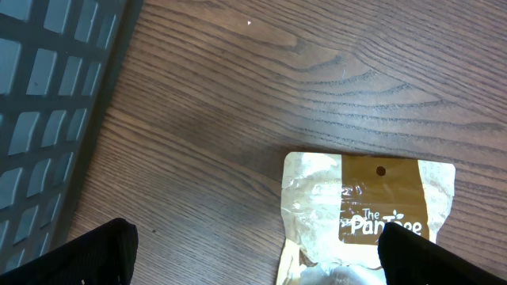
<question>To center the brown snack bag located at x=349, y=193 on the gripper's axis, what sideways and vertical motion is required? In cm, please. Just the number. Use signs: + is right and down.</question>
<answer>[7.1, 4.4]</answer>
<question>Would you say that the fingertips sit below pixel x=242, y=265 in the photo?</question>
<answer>no</answer>
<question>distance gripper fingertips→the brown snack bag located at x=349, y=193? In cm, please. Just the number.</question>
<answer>11.7</answer>
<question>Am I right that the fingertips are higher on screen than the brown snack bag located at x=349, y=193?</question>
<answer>no</answer>
